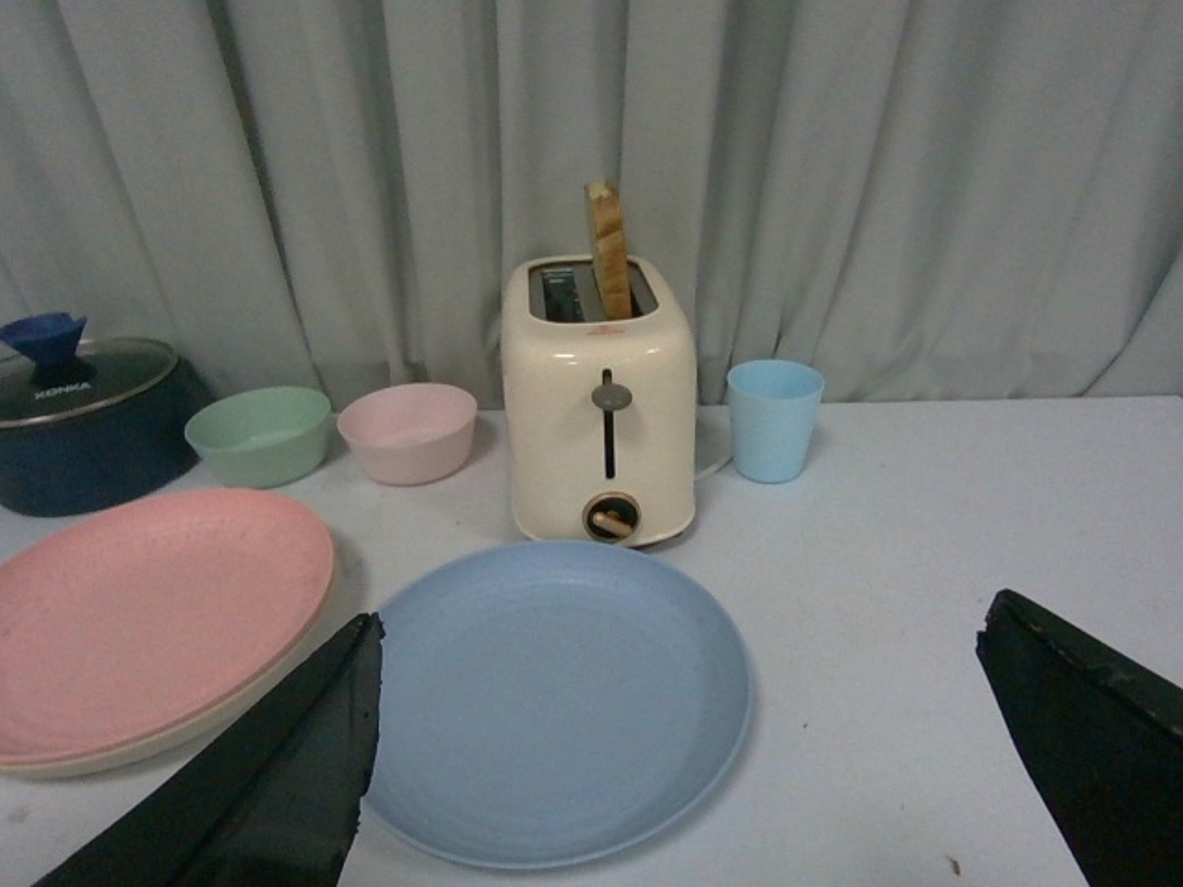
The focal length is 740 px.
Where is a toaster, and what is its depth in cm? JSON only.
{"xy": [601, 392], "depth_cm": 44.9}
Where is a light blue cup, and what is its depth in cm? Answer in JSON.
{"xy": [782, 429], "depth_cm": 58.3}
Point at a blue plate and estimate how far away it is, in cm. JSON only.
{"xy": [568, 679], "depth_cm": 42.5}
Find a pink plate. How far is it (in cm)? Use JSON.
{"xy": [145, 618], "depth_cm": 47.9}
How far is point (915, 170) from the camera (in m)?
0.60
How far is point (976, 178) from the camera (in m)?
0.60
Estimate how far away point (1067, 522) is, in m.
0.56
